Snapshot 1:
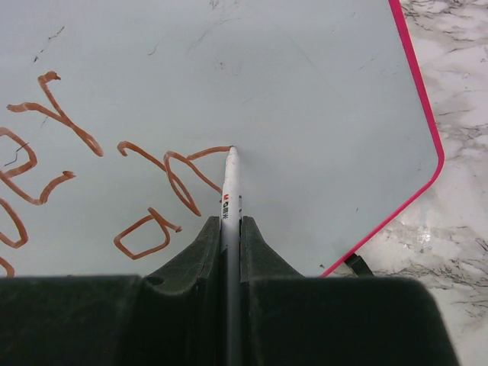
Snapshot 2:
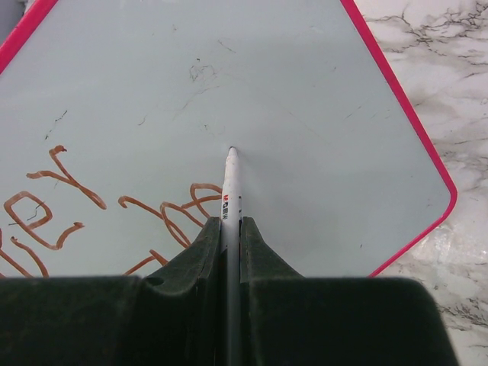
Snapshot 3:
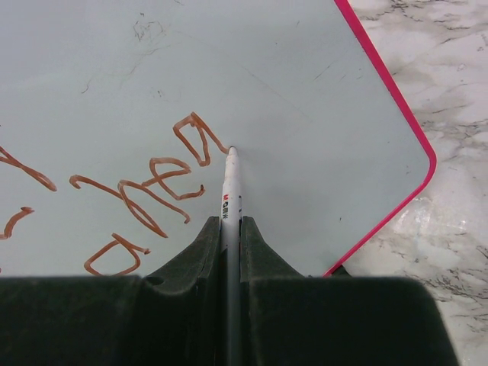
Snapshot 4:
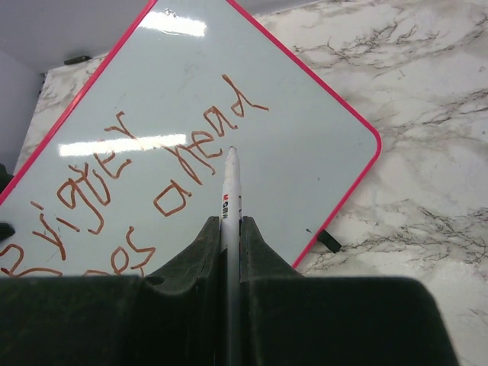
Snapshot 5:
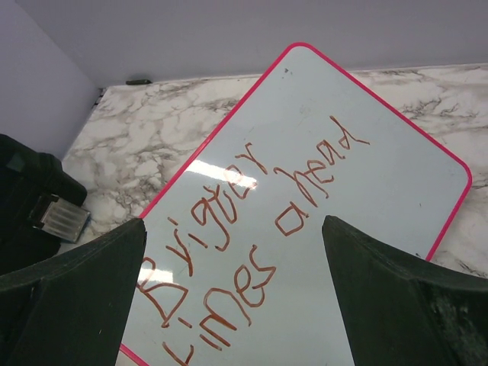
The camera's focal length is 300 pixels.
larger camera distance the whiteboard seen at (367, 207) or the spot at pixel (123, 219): spot at pixel (123, 219)
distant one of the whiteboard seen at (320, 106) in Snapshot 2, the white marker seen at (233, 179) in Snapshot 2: whiteboard
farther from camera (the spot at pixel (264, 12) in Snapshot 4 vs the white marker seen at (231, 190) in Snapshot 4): spot at pixel (264, 12) in Snapshot 4
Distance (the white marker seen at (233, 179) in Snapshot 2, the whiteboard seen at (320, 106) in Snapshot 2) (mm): 75
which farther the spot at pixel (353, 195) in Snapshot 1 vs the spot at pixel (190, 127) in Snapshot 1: spot at pixel (353, 195) in Snapshot 1
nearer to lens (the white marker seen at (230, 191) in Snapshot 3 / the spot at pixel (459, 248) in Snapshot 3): white marker seen at (230, 191) in Snapshot 3
